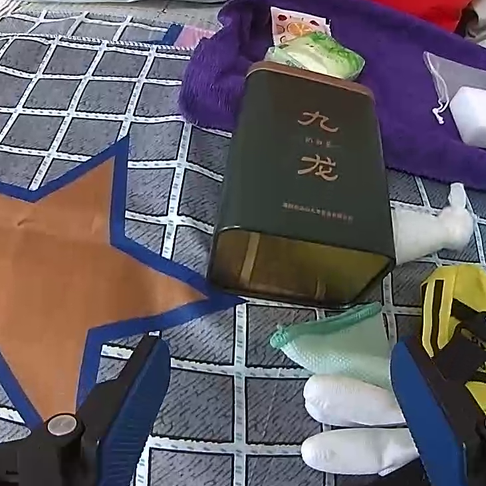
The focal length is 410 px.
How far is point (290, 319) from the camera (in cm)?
21.1
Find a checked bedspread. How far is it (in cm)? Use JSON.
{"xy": [22, 96], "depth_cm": 24.2}
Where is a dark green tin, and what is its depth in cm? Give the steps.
Location: (308, 176)
Edges: (225, 172), (390, 201)
Size in the image = √((390 − 225)² + (201 − 172)²) = 168 px
True size ≈ 7.7 cm
Distance = focal length × true size ÷ size in the image = 410 × 7.7 ÷ 168 = 18.8 cm
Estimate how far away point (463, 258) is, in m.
0.265
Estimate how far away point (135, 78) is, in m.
0.273
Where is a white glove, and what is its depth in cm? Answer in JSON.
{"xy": [354, 422], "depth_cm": 16.6}
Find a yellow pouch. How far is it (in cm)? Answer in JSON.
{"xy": [465, 290], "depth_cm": 21.7}
